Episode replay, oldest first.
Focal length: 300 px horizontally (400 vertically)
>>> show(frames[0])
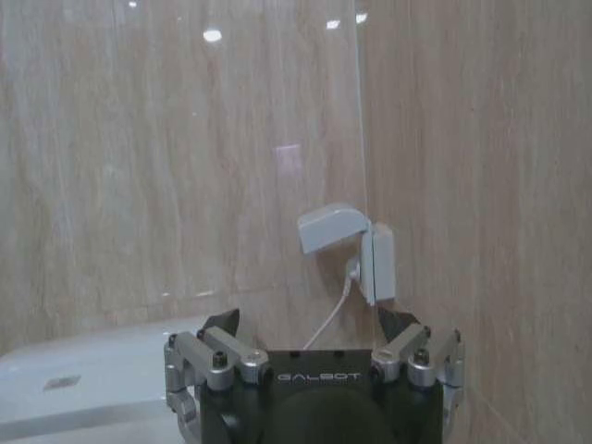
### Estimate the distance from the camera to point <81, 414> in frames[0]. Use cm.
Roughly 33.7 centimetres from the viewpoint.

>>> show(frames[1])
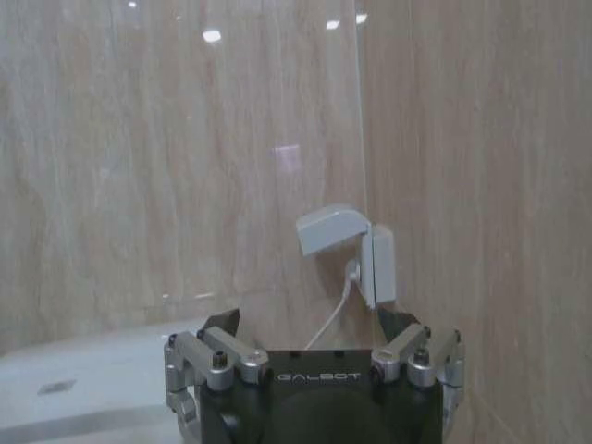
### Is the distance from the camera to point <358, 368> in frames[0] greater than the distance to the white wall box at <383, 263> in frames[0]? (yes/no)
no

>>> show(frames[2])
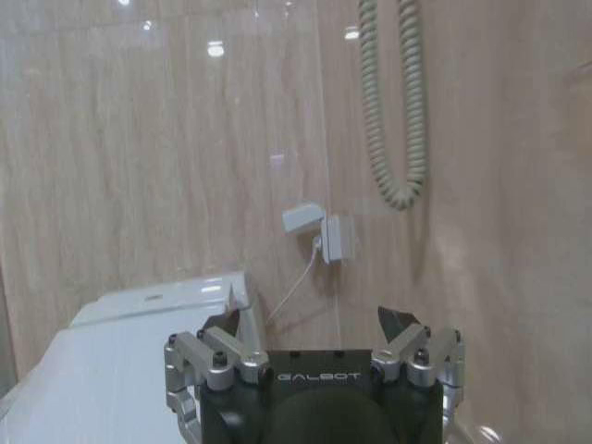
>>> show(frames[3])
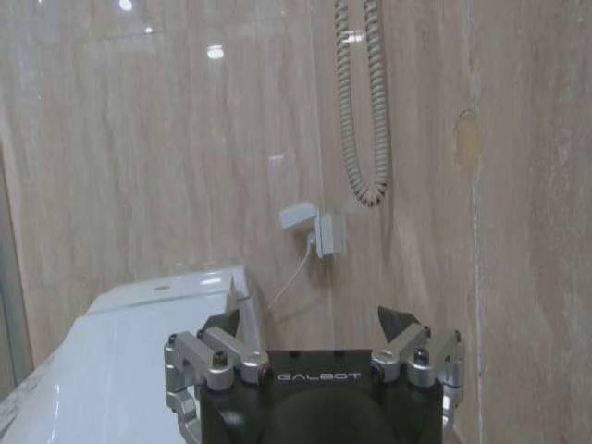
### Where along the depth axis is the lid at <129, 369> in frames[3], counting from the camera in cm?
Depth: 58.1 centimetres.

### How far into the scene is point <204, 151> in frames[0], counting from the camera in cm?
Looks like 60.7 centimetres.

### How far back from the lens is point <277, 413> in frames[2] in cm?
The camera is 11.3 centimetres from point <277, 413> in frames[2].

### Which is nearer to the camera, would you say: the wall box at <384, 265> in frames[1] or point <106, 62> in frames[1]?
The wall box at <384, 265> in frames[1] is nearer.

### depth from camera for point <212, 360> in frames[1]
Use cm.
Its depth is about 12.9 centimetres.

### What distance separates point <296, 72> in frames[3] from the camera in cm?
Close to 101.1 centimetres.

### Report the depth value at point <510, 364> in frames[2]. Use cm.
Point <510, 364> in frames[2] sits about 20.7 centimetres away.

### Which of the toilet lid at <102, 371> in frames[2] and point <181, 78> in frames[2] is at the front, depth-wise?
It's the toilet lid at <102, 371> in frames[2].

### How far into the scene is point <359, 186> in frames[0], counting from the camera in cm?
Looks like 61.9 centimetres.

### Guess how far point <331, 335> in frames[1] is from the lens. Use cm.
I'd say 62.2 centimetres.

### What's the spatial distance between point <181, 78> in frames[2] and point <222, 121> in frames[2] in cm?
I get 15.8 centimetres.

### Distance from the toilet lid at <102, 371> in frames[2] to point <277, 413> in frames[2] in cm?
Somewhere around 58.1 centimetres.

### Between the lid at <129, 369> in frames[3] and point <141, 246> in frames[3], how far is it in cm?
About 50.6 centimetres.

